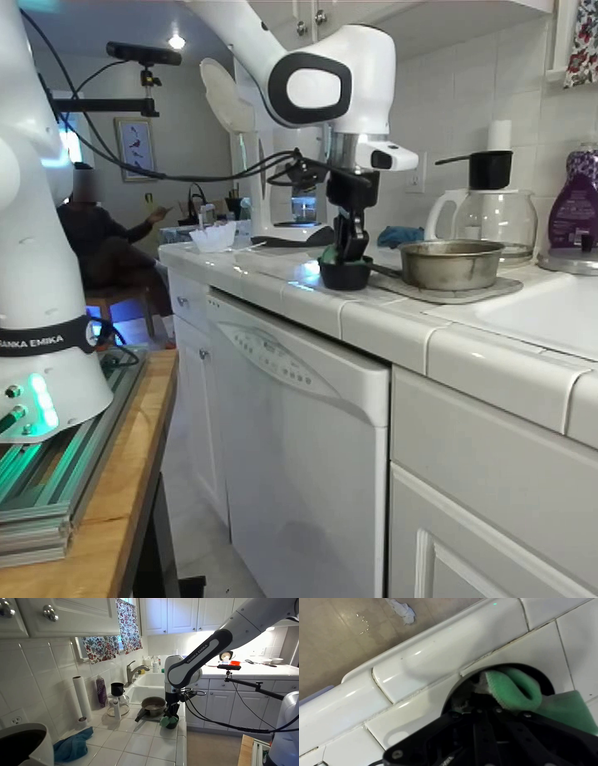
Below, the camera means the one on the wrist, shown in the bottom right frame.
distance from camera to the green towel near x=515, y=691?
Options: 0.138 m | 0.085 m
0.138 m
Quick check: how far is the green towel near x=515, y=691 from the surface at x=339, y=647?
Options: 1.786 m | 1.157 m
1.157 m
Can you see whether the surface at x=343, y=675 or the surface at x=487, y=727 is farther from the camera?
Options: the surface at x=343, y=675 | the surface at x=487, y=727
the surface at x=343, y=675
